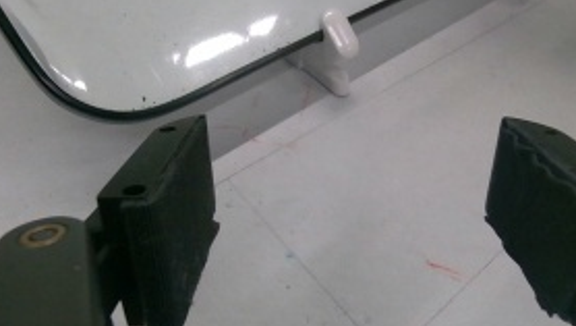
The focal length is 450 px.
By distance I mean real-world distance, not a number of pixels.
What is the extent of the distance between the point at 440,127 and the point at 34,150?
0.176 meters

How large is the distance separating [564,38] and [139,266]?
0.281 metres

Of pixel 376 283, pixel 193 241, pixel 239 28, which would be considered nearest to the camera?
pixel 193 241

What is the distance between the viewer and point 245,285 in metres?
0.156

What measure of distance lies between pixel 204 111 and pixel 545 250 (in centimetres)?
15.9

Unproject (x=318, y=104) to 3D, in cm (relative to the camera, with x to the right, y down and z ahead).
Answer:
(1.5, -2.7, 21.5)

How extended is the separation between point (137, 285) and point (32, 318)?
24 millimetres

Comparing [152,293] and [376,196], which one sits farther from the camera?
[376,196]

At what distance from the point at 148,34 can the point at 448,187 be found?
132 millimetres

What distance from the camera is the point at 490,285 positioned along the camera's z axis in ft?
0.523

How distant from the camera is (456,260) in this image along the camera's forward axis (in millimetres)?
166

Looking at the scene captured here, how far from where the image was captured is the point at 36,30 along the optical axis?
15.0 cm

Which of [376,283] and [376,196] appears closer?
[376,283]

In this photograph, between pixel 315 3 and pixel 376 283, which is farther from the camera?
pixel 315 3

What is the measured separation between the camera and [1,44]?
232 millimetres

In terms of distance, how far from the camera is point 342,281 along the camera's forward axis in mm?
158

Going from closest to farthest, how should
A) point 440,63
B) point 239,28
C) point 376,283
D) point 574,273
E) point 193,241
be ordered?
point 574,273
point 193,241
point 376,283
point 239,28
point 440,63

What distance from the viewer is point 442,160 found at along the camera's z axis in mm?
197

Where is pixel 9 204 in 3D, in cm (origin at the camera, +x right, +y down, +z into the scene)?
(-10.3, 1.6, 17.5)

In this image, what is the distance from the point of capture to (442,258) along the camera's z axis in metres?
0.166

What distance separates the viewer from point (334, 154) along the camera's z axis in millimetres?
196

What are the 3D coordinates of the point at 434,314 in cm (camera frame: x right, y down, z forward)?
(5.1, 5.3, 15.1)

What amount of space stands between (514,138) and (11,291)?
98 millimetres
